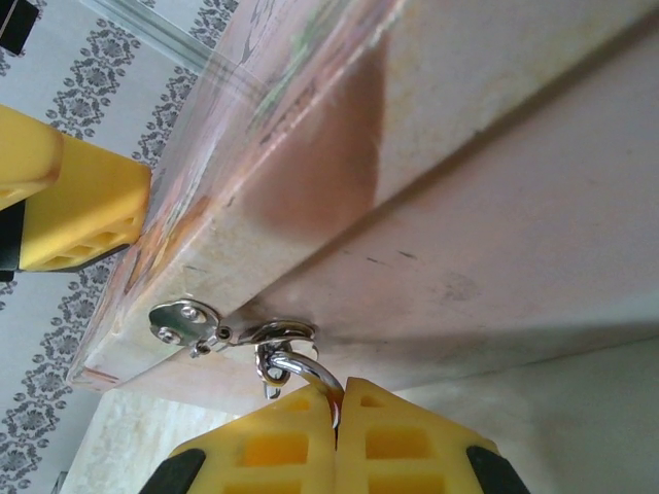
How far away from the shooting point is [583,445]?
8.3 cm

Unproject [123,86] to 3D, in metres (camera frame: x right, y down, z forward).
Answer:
(-0.353, -0.281, 0.685)

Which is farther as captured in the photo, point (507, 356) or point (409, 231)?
point (507, 356)

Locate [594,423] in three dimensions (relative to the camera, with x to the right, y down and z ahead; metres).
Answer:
(0.055, 0.036, 0.083)

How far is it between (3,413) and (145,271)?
0.70 meters

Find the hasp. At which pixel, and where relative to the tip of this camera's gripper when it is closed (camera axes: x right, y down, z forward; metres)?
(187, 321), offset (-0.029, -0.021, -0.012)

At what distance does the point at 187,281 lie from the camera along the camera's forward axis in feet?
0.24

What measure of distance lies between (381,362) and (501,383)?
3.1cm

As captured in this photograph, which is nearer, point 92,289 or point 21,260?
point 21,260

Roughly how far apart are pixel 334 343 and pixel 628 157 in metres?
0.07

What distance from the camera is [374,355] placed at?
103 millimetres

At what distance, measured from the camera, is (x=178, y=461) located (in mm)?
61

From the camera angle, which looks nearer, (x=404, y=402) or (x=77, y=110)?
(x=404, y=402)

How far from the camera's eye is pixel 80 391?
2.105ft

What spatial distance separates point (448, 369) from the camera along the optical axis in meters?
0.11

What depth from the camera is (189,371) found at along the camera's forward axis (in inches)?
5.10

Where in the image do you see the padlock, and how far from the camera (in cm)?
(309, 371), 8.6 cm

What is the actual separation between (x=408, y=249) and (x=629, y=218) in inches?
1.25

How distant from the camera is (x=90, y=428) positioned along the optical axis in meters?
0.57
